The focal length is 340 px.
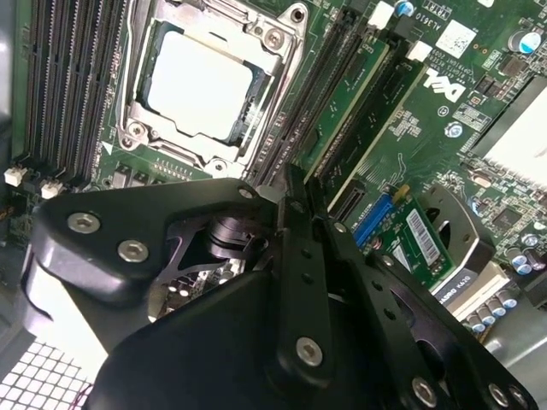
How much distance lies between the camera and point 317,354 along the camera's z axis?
6.5cm

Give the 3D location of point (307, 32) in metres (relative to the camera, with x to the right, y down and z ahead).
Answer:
(0.016, -0.075, 0.149)

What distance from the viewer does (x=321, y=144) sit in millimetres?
164

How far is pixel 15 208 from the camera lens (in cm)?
21.4

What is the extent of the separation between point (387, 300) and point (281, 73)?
0.112 metres

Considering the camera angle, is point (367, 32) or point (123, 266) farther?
point (367, 32)

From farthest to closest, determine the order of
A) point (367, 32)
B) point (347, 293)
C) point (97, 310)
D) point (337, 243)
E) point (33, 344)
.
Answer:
point (33, 344) → point (367, 32) → point (337, 243) → point (347, 293) → point (97, 310)

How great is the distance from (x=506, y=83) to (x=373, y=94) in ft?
0.200

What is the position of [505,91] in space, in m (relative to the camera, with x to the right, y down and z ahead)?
(0.109, -0.051, 0.156)

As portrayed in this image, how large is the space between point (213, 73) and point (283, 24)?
3.8 centimetres

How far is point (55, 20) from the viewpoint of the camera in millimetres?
154

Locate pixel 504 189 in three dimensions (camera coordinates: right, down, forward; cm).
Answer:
(12.6, -0.7, 18.2)

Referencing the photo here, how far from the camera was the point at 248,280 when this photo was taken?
0.087 metres

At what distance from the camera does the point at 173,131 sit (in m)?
0.174

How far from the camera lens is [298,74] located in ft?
0.518

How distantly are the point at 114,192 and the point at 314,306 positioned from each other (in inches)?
2.27

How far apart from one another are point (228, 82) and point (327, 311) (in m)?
0.119

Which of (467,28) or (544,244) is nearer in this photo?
(467,28)

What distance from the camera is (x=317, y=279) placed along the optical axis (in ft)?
0.289

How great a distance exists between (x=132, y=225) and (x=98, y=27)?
0.402ft

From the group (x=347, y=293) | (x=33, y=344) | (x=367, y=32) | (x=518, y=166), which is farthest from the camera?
(x=33, y=344)

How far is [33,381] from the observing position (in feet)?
0.592

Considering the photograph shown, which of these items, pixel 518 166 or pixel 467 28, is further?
pixel 518 166
